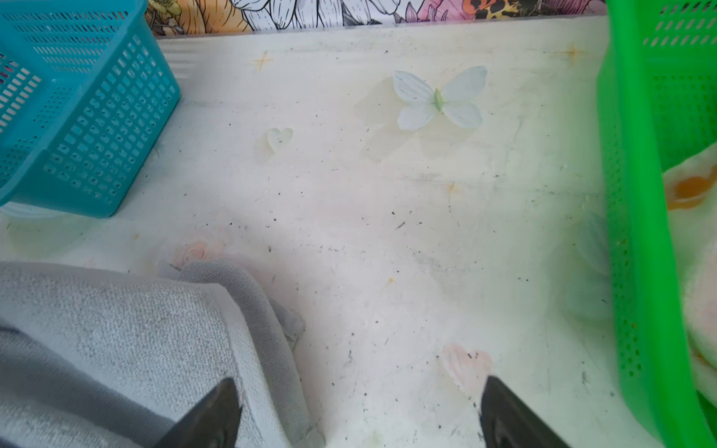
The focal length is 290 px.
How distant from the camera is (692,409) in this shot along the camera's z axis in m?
0.114

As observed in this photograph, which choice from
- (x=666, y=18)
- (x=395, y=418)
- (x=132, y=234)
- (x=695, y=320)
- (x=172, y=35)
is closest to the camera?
(x=695, y=320)

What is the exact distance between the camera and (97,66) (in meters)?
0.284

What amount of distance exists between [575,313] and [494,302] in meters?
0.057

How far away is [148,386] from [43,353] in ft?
0.256

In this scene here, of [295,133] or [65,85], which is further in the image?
[65,85]

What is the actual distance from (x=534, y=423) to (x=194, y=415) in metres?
0.086

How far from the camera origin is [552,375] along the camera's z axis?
0.206 metres

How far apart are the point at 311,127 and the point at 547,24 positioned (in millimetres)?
289

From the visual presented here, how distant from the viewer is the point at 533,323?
22.0 centimetres

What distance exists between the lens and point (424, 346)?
230mm

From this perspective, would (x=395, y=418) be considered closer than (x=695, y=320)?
No

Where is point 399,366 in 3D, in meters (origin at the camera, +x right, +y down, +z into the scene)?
(0.033, 0.108, 0.228)

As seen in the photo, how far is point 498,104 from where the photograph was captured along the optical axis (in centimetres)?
30.0

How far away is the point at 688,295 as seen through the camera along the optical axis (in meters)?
0.133

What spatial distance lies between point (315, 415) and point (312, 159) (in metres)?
0.232

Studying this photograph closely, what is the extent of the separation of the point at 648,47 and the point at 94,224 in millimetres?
619

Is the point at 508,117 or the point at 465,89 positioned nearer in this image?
the point at 508,117

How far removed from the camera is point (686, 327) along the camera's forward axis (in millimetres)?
134

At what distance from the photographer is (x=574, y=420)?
194mm

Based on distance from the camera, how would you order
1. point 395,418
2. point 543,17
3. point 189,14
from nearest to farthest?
point 395,418 < point 543,17 < point 189,14

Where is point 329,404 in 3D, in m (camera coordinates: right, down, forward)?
(-0.024, 0.136, 0.228)

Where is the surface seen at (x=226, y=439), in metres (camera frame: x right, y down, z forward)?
(-0.038, 0.058, 0.081)
